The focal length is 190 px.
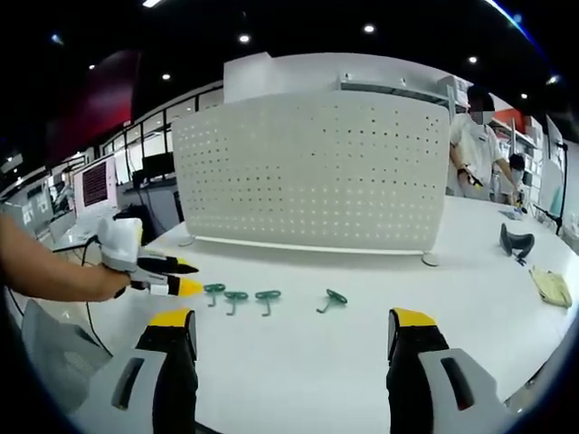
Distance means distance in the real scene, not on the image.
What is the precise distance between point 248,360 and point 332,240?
0.33 metres

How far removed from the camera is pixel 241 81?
7.084 feet

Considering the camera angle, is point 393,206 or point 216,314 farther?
point 393,206

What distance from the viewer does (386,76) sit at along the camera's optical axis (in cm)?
190.4

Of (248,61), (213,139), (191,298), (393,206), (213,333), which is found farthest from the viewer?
(248,61)

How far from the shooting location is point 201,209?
0.50 metres

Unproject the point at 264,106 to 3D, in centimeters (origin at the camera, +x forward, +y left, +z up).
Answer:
(35.9, 6.1, 25.7)

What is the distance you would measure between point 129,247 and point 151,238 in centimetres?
252.9

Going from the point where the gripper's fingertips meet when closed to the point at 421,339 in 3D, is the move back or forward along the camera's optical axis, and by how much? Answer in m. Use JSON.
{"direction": "back", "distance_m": 0.067}

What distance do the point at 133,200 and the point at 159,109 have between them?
9.423ft

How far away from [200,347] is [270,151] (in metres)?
0.40

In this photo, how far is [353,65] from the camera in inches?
76.50

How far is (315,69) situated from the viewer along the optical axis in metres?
2.07

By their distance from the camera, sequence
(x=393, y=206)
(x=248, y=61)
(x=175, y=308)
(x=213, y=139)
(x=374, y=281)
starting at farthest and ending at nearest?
1. (x=248, y=61)
2. (x=213, y=139)
3. (x=393, y=206)
4. (x=374, y=281)
5. (x=175, y=308)

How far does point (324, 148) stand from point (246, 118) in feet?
0.62

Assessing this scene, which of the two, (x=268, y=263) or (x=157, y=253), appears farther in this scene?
(x=268, y=263)

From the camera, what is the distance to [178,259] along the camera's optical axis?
31.5 centimetres

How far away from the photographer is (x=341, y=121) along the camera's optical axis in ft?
1.12

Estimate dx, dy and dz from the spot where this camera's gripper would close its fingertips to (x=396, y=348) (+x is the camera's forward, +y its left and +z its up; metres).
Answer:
(-0.062, -0.038, -0.004)

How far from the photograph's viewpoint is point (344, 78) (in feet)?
5.37

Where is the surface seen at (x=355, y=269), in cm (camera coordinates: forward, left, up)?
(38.9, -13.5, -10.0)

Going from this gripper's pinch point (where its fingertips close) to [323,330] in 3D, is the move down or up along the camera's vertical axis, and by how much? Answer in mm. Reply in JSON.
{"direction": "down", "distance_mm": 106}

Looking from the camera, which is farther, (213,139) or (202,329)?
(213,139)

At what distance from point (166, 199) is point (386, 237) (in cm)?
228.9

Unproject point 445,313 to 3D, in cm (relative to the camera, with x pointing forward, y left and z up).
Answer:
(23.1, -27.4, -16.1)

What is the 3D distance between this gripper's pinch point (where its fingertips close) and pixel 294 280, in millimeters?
249

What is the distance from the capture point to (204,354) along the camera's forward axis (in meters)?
0.21
